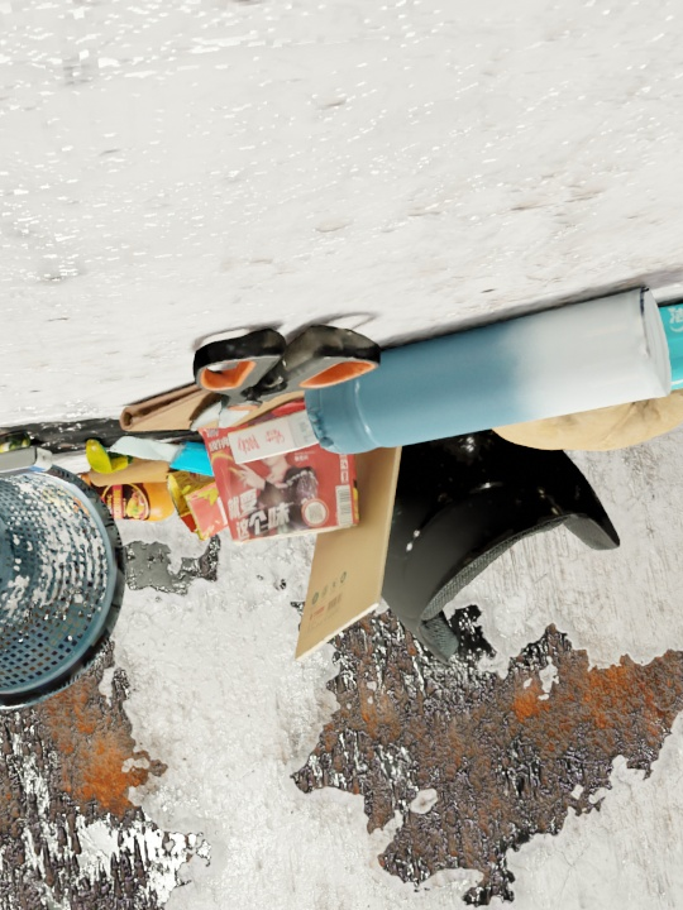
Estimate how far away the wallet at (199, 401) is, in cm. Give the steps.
Edge pixels: (119, 421), (302, 391)
Physical span across the view ≈ 12.7 cm
Span in pixels = √((302 − 119)² + (421 − 391)²) = 185 px
Focal length ≈ 1160 px
Distance = focal length × physical span / span in pixels = 1160 × 12.7 / 185 = 79.6 cm
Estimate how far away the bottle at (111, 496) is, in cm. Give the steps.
Edge pixels: (49, 473), (168, 486)
Physical span across the view ≈ 13.5 cm
Span in pixels = √((168 − 49)² + (486 − 473)²) = 120 px
Distance = focal length × physical span / span in pixels = 1160 × 13.5 / 120 = 130.5 cm
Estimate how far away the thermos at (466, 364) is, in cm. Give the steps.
Edge pixels: (307, 407), (667, 338)
Physical span across the view ≈ 22.4 cm
Span in pixels = √((667 − 307)² + (407 − 338)²) = 367 px
Distance = focal length × physical span / span in pixels = 1160 × 22.4 / 367 = 70.8 cm
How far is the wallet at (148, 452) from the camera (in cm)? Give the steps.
Edge pixels: (104, 457), (209, 458)
Physical span across the view ≈ 10.9 cm
Span in pixels = √((209 − 104)² + (458 − 457)²) = 105 px
Distance = focal length × physical span / span in pixels = 1160 × 10.9 / 105 = 120.4 cm
